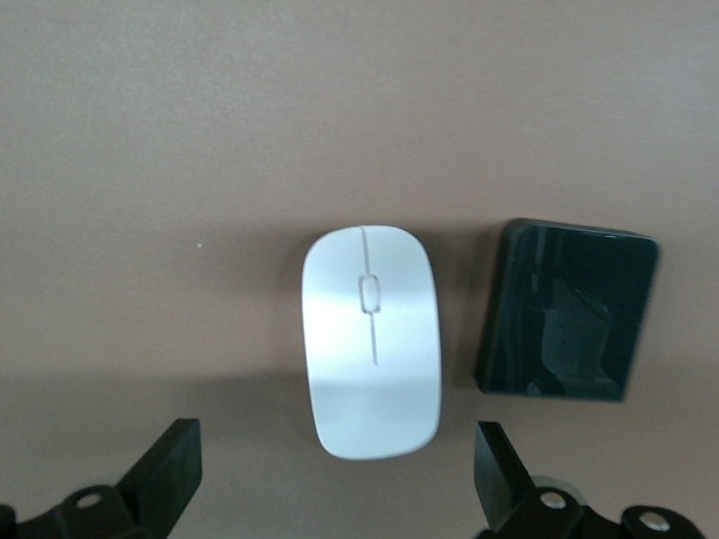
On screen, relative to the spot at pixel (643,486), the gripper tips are higher.
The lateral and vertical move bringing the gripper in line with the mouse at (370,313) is 0.5 in right and 1.3 in up.
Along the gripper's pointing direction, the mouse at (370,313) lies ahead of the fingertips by 1.5 in.
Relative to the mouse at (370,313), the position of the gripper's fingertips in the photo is lower.
